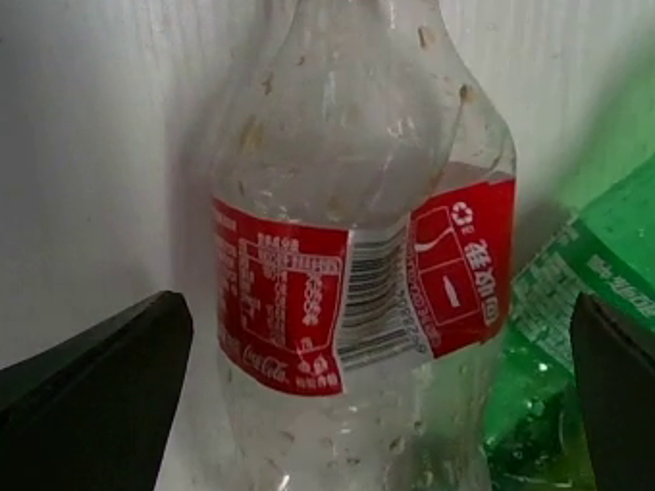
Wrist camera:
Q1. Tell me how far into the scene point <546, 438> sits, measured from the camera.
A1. 0.187 m.

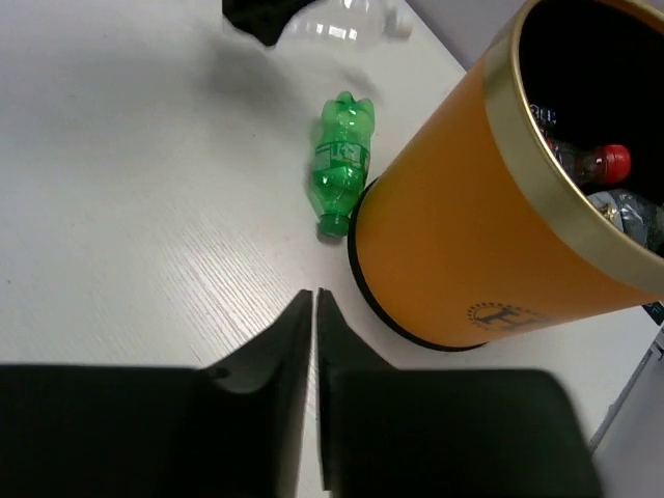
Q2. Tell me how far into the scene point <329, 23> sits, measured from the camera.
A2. 0.558 m.

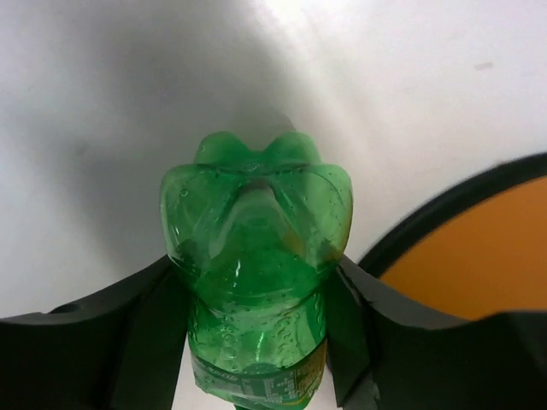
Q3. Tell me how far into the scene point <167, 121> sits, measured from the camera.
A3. 0.121 m.

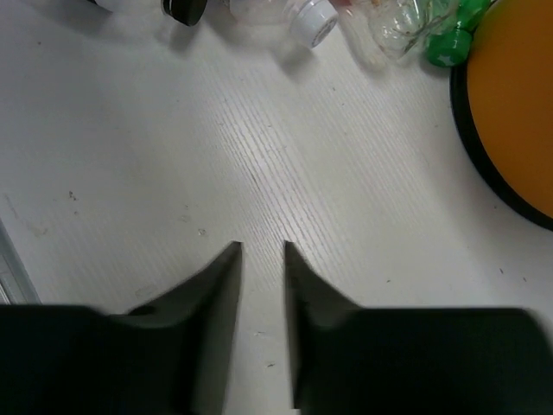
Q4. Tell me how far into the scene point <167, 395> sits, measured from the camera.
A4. 0.060 m.

